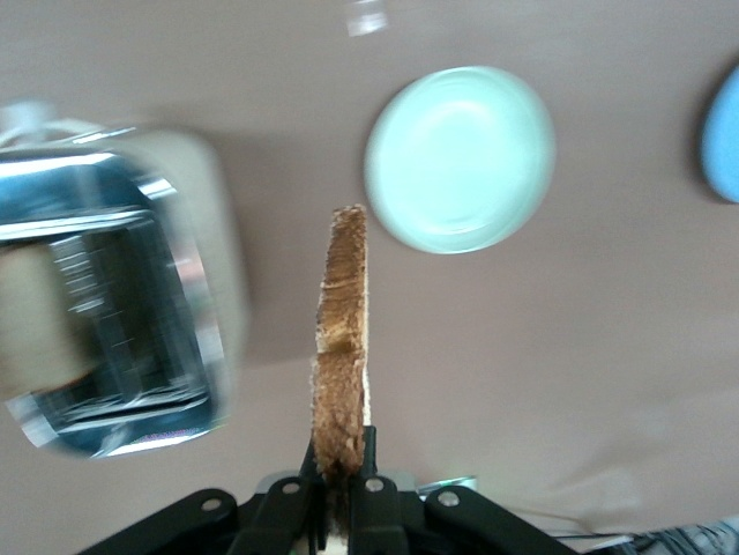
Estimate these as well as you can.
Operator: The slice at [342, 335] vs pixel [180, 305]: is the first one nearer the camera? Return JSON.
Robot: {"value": true}
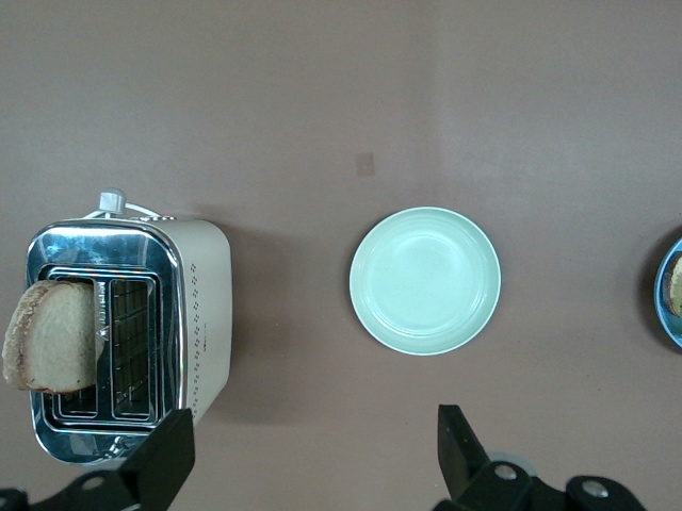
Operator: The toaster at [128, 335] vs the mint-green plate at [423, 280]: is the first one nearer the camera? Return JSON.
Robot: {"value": true}
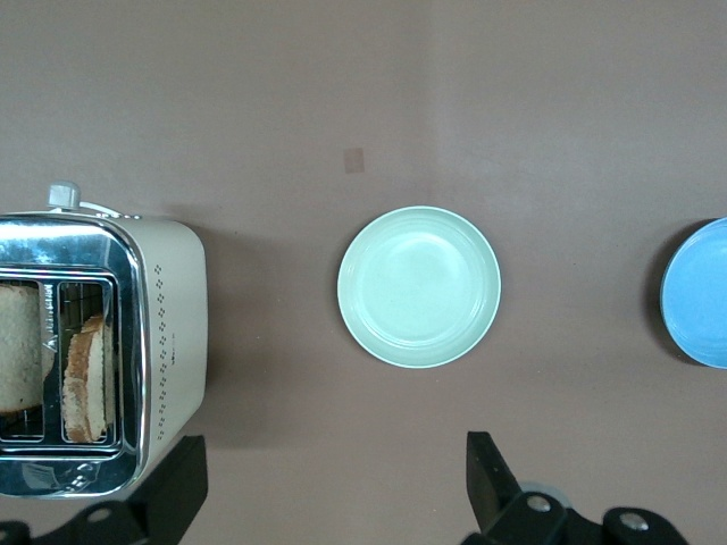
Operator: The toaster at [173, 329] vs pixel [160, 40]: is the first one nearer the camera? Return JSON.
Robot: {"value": true}
